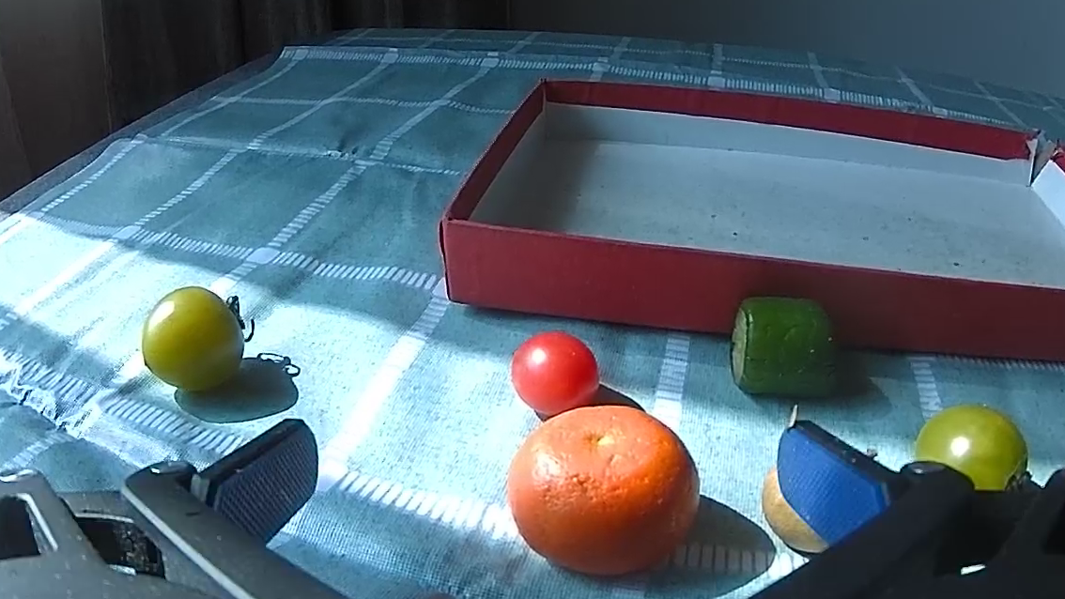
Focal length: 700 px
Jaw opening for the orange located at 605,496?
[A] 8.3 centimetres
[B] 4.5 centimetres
B
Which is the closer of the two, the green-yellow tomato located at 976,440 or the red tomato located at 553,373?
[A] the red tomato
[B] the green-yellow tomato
B
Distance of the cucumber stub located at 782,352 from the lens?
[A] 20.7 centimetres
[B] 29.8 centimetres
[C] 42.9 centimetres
A
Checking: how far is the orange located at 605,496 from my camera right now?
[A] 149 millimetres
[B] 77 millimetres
A
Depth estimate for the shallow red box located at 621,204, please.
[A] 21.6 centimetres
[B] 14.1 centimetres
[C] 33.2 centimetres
C
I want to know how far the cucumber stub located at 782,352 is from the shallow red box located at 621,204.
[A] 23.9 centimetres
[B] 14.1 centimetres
B
